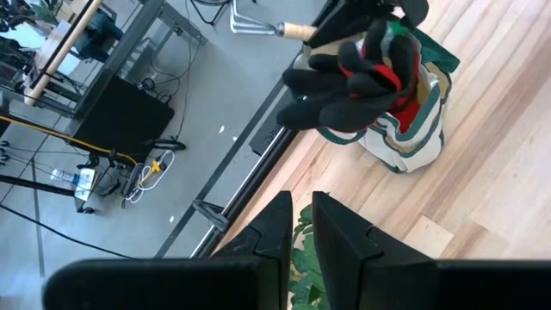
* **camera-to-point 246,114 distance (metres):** 1.90
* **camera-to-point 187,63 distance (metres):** 2.60
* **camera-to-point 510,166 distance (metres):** 0.33
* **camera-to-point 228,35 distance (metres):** 2.42
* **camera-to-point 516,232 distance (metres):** 0.31
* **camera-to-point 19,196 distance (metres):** 3.73
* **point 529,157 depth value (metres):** 0.32
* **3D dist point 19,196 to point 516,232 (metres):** 5.11
